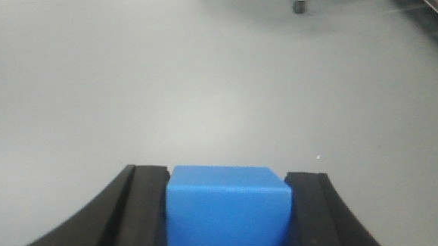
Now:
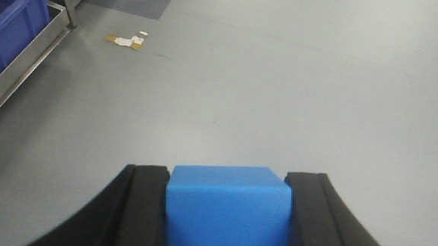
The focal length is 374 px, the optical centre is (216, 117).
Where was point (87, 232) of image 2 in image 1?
on the gripper
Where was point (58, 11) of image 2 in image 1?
out of view
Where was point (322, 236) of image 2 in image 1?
on the gripper
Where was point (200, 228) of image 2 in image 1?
moved
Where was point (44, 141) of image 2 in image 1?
out of view
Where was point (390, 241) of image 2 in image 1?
[298, 135]
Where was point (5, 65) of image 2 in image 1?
out of view
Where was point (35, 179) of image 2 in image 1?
out of view
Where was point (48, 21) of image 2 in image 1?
out of view
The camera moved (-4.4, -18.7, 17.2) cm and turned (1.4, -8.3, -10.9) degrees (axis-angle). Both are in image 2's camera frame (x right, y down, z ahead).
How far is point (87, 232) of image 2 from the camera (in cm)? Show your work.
Same point in image 1: it moves with the camera, so can't triangulate
Depth by eye ≈ 9.5 cm
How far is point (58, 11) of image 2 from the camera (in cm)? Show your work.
Same point in image 1: out of view, so can't triangulate
Depth by eye ≈ 121.8 cm
